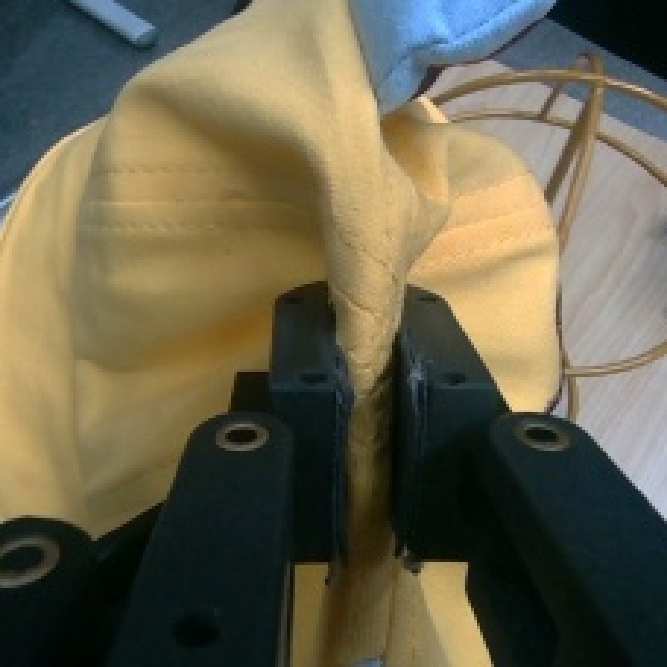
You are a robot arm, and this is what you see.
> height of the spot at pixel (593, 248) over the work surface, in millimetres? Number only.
0
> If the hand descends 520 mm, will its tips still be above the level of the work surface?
nope
